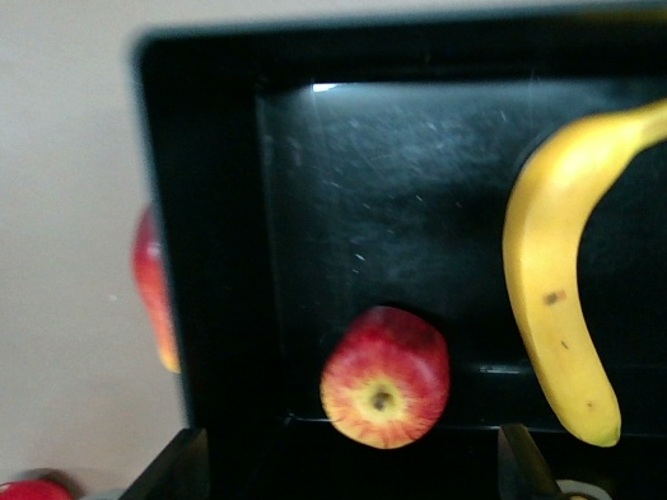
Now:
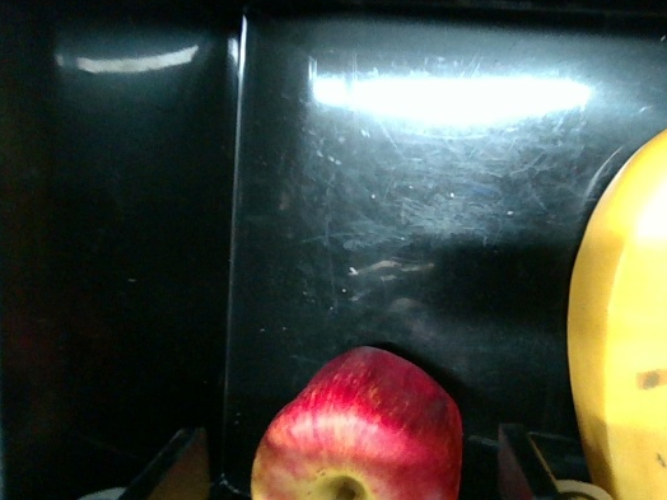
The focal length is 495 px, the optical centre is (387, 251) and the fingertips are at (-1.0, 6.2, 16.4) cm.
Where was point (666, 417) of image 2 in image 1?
[564, 320]
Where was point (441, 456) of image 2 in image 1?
[435, 362]
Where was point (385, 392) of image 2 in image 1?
[395, 332]
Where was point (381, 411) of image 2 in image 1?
[395, 343]
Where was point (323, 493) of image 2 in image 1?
[369, 395]
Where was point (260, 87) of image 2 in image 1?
[276, 141]
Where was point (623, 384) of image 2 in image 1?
[535, 303]
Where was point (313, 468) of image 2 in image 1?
[361, 382]
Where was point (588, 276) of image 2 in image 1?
[510, 242]
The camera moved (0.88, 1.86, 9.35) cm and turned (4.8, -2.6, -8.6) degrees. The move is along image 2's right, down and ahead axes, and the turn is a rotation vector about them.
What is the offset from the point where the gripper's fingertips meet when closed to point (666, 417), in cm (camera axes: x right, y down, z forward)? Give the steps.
In image 1: (564, 320)
Lens distortion: small
Without the rotation = (564, 320) rotated by (-4.8, 2.6, 8.6) degrees = (577, 393)
Shift in x = 577 - 666 = -89 px
Pixels from centre = 577 - 387 = 190 px
Depth = (focal length * move right - pixels from centre * move ahead) / shift = (495 * 0.88 - 190 * 9.35) / (-89) = (435.6 - 1776.5) / (-89) = -1340.9 / (-89) = 15.1 cm
Right of the camera: about 8.6 cm
Down from the camera: about 5.2 cm
From the fingertips = (right, down, depth) - fingertips = (8.6, 5.2, 15.1) - (-1.0, 6.2, 16.4) = (9.6, -1.0, -1.3) cm
Is that point where the fingertips would close? no
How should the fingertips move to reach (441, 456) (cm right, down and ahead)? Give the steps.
In image 1: (435, 362)
Lens distortion: small
Without the rotation = (435, 362) rotated by (-4.8, 2.6, 8.6) degrees = (438, 415)
Shift in y = 415 - 456 = -41 px
Pixels from centre = 415 - 251 = 164 px
Depth = (focal length * move down - pixels from centre * move ahead) / shift = (495 * 1.86 - 164 * 9.35) / (-41) = (920.7 - 1533.4) / (-41) = -612.7 / (-41) = 14.9 cm
Right of the camera = (x - centre x) * depth / focal length = (441 - 387) * 14.9 / 495 = 1.6 cm
Down from the camera = (y - centre y) * depth / focal length = (456 - 251) * 14.9 / 495 = 6.2 cm
From the fingertips = (right, down, depth) - fingertips = (1.6, 6.2, 14.9) - (-1.0, 6.2, 16.4) = (2.6, 0.0, -1.5) cm
Is that point where the fingertips would close? maybe
